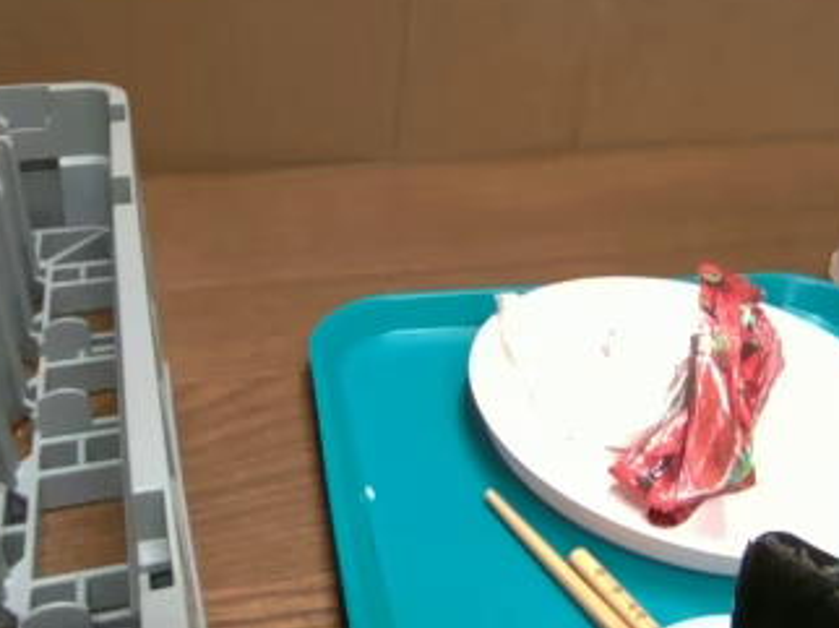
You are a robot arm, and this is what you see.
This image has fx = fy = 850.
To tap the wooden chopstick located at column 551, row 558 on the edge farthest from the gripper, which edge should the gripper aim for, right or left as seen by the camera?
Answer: right
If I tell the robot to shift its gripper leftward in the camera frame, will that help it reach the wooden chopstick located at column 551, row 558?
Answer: no
